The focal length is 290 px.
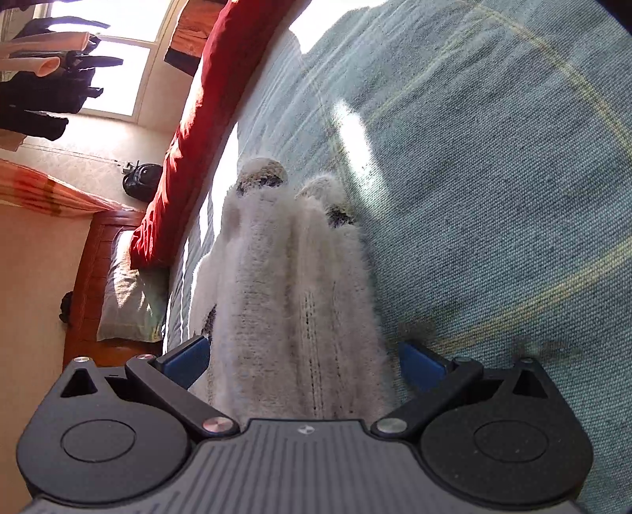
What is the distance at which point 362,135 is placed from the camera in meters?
0.187

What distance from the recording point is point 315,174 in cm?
23.2

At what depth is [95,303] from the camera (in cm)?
130.2

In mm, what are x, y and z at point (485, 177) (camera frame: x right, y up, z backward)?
(81, 43, -110)

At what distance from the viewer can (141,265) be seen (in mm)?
1359

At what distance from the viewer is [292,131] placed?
0.958 feet

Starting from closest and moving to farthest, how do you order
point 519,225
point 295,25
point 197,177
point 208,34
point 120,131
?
1. point 519,225
2. point 295,25
3. point 197,177
4. point 208,34
5. point 120,131

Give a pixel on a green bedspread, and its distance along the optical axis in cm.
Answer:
(494, 198), 10.6 cm

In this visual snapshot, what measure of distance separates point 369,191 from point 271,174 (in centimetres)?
6.2

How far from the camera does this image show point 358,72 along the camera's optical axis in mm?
201

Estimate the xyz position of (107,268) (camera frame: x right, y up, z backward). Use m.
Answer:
(-1.148, 0.026, -1.428)

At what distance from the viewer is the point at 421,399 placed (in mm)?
67

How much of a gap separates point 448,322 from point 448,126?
0.100m

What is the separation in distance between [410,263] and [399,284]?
1.3cm

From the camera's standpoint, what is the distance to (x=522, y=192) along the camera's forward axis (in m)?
0.095

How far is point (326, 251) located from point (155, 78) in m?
2.685

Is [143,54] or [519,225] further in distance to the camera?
[143,54]

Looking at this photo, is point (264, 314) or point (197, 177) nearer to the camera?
point (264, 314)
